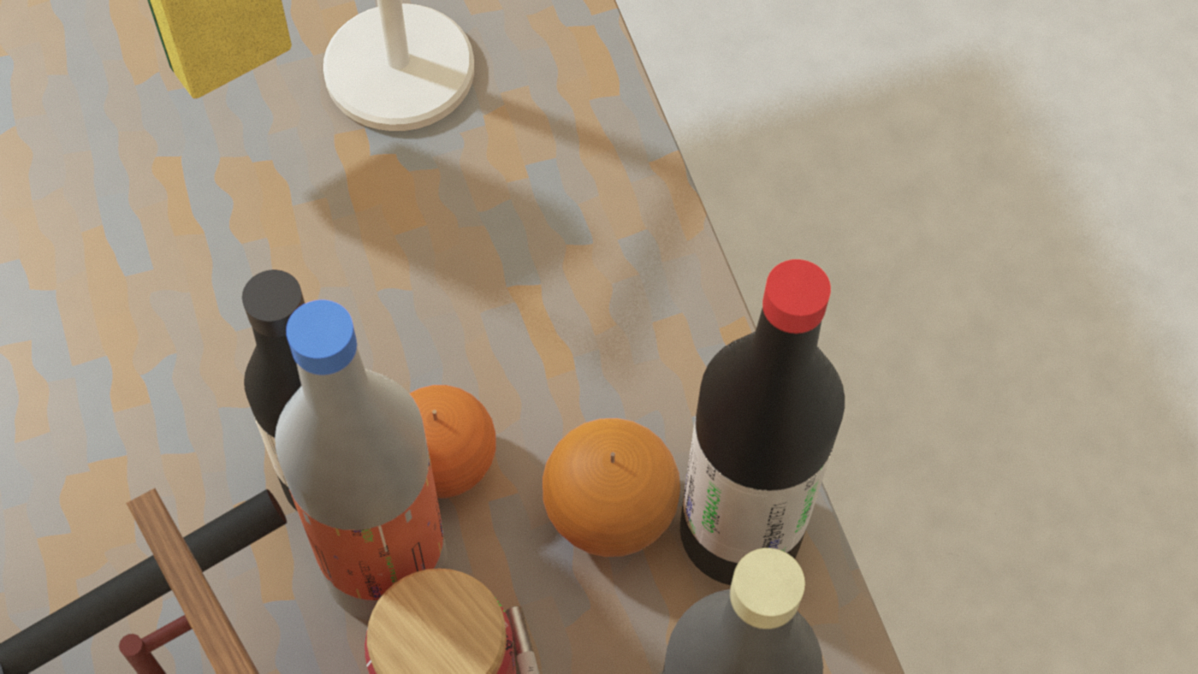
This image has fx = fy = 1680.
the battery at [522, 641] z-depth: 993 mm
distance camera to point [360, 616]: 1004 mm
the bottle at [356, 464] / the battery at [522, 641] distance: 215 mm
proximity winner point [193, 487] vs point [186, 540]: Point [186, 540]
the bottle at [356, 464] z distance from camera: 829 mm
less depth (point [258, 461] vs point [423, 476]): Point [423, 476]
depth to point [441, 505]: 1044 mm
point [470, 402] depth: 1016 mm
